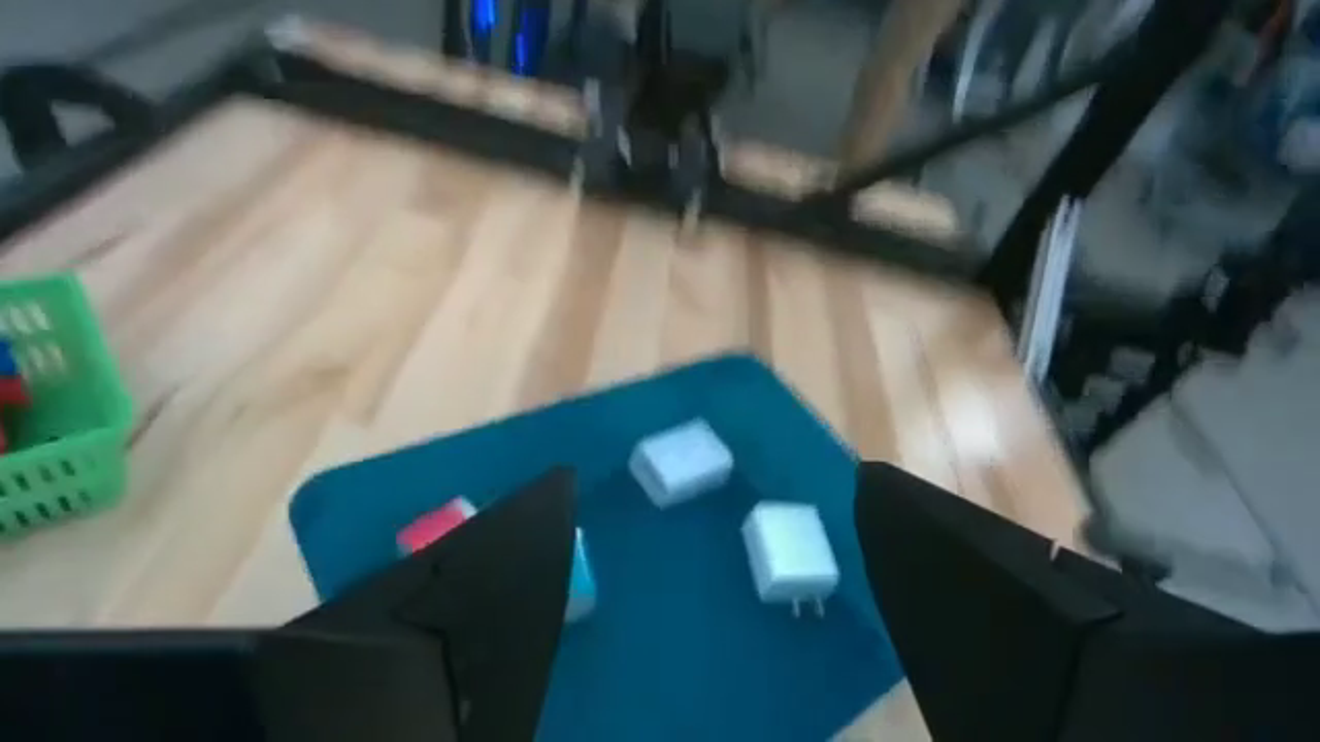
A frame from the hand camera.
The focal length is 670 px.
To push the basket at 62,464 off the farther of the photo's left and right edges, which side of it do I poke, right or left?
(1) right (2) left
2
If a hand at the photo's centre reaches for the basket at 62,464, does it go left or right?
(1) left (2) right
1
